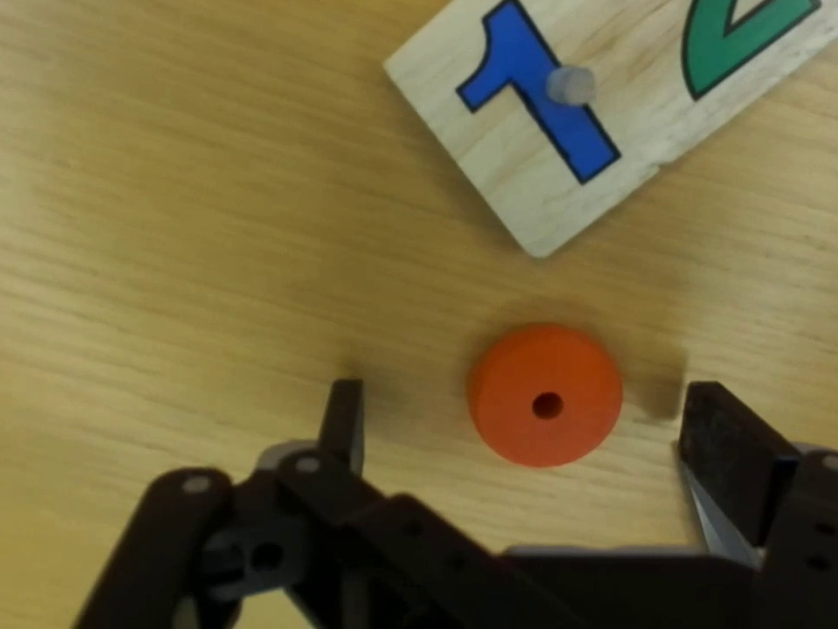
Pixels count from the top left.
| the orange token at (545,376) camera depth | 153 mm |
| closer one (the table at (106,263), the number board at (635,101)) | The number board |
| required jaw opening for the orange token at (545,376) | 37 mm |
